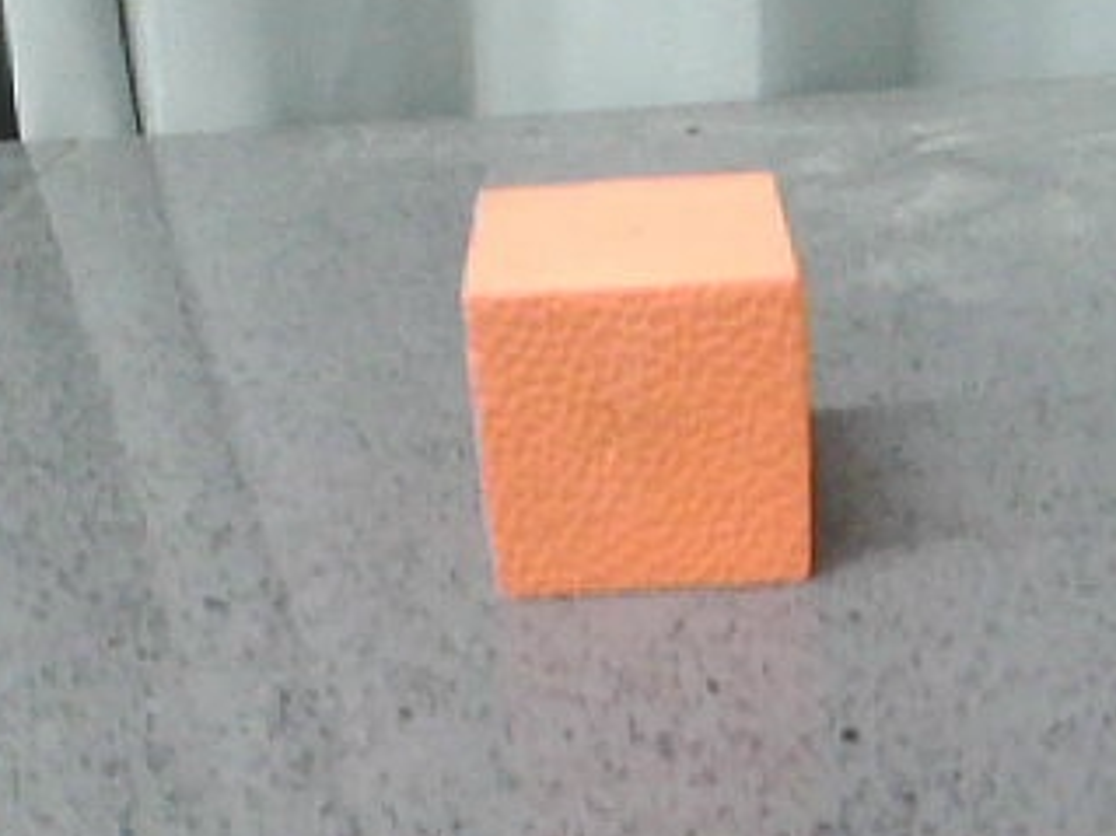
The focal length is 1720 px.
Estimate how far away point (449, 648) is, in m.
0.31
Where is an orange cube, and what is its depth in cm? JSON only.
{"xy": [634, 306], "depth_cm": 29.5}
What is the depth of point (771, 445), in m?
0.31
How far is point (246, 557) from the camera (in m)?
0.34
